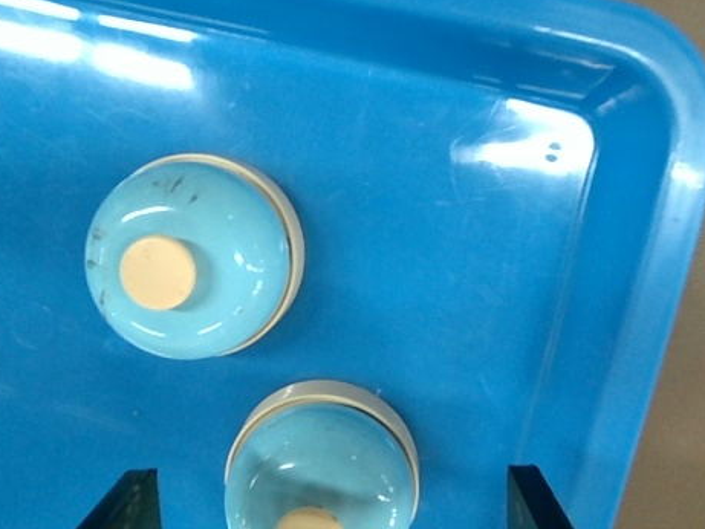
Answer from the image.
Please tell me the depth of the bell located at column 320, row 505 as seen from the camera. approx. 16.5 centimeters
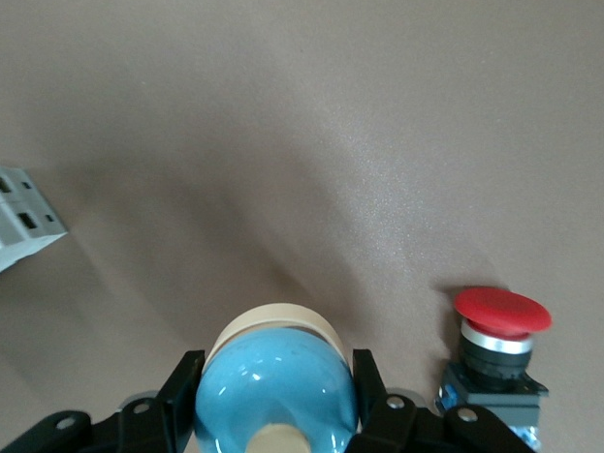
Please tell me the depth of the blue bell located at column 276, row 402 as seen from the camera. approx. 11.4 centimeters
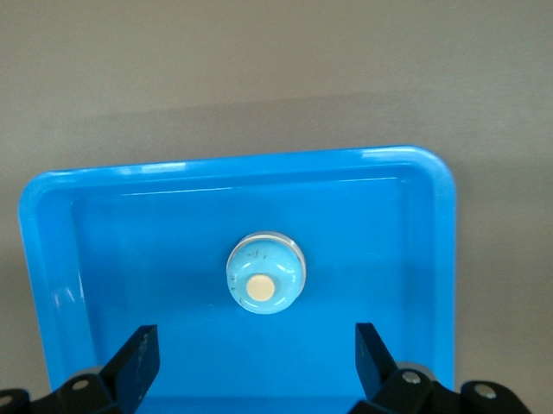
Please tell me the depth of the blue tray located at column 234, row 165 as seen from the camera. approx. 23.7 centimeters
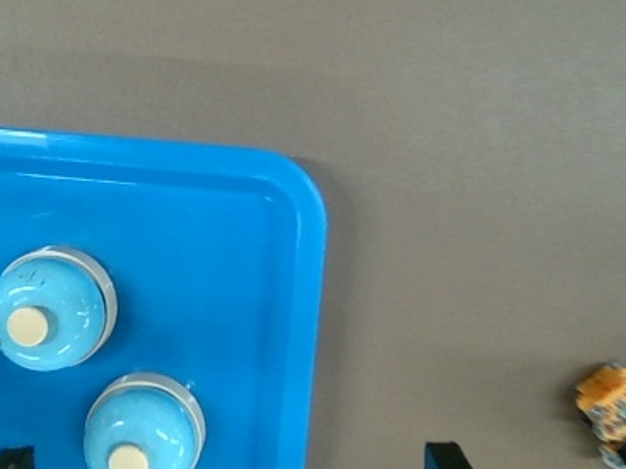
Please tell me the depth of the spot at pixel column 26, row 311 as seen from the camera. approx. 30.9 centimeters
